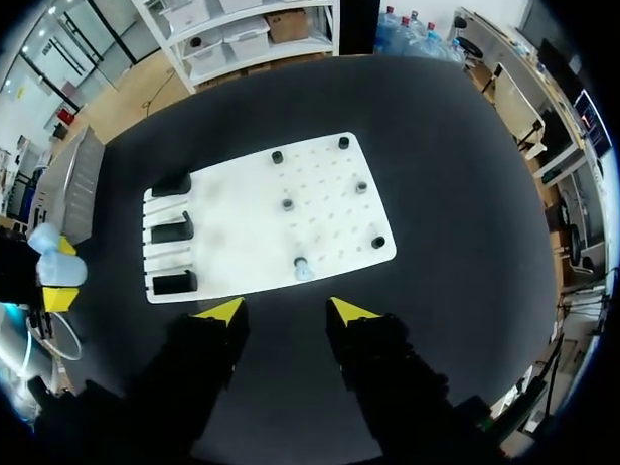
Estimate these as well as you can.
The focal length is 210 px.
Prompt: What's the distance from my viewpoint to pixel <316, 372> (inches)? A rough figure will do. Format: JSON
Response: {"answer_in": 7}

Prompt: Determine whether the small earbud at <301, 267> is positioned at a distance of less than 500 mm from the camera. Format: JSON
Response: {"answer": true}

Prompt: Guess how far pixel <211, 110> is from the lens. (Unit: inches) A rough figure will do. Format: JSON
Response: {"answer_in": 11}

